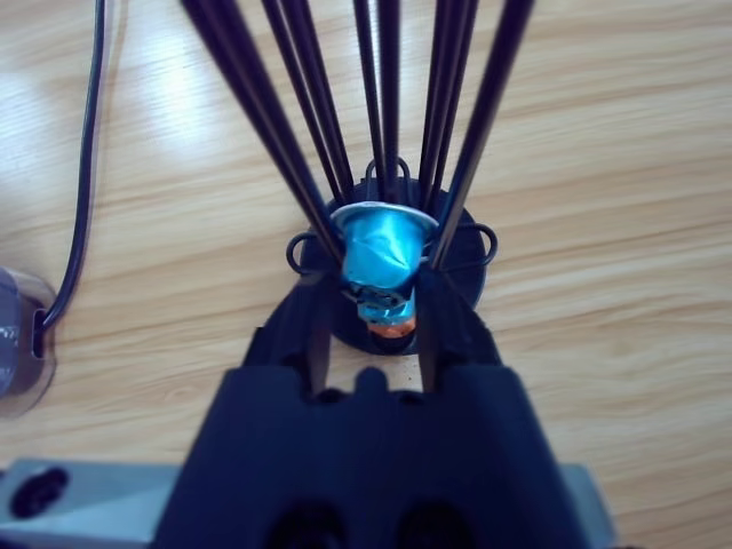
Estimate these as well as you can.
### Find the distance between the small shiny blue foil capsule at (384,247) and the camera.
9.7 cm

### I'd like the distance from the camera to the spot at (252,304).
20.9 cm

### Could you work out the distance between the spot at (711,280) and the small shiny blue foil capsule at (384,247)?
21.5 cm

### How far do you reckon the spot at (71,367) is from the spot at (252,304)?
11.9 cm

### Give the depth of the spot at (647,161) relative to the camera.
21.1 cm

### Is it the case that the spot at (173,90) is closer to the camera than the spot at (71,367)?
no

### Range to the spot at (705,276)?
19.4 cm

